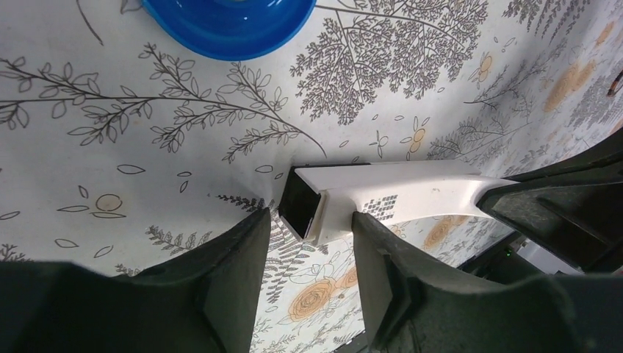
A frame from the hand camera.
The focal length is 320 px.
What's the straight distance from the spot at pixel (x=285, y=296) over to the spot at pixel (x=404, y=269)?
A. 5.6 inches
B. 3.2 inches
A
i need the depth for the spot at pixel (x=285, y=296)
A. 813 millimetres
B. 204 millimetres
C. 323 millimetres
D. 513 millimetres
B
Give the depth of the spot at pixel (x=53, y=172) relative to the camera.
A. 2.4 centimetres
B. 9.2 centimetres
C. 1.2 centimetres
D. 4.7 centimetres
B
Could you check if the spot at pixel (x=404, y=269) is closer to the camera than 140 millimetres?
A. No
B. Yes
B
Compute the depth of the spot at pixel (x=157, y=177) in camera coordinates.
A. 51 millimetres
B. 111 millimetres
B
